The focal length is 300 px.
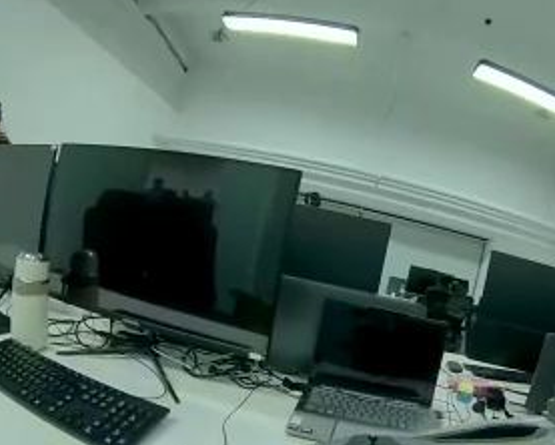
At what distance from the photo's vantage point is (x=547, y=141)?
2699 mm

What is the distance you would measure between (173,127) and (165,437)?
3943 millimetres

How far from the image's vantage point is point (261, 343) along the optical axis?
1.764 feet

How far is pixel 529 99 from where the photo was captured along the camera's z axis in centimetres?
191.5

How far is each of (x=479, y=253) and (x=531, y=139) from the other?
154.0 cm

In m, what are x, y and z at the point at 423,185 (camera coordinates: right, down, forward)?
(1.518, -0.450, 3.009)

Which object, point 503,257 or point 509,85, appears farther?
point 509,85

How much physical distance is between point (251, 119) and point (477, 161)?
8.509 feet

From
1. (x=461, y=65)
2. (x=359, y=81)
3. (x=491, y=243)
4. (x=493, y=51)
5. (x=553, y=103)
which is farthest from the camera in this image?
(x=359, y=81)

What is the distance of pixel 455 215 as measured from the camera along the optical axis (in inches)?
118.22

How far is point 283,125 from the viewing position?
11.468 feet

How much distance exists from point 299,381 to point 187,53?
419.4 centimetres

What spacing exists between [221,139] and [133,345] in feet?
10.626

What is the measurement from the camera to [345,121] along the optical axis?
10.923 feet

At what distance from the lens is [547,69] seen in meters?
2.005

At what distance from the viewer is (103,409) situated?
41.0 centimetres

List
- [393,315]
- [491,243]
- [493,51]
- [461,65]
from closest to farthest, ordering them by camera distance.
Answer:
[393,315] → [493,51] → [461,65] → [491,243]

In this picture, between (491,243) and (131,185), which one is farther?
(491,243)

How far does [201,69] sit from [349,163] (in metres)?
2.252

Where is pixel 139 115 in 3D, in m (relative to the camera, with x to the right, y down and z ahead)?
(-1.512, -1.177, 3.373)

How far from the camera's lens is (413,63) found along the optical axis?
2.814 metres

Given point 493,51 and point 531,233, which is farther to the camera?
point 531,233

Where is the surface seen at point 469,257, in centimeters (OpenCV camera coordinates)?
(228.2, 34.5, 313.1)
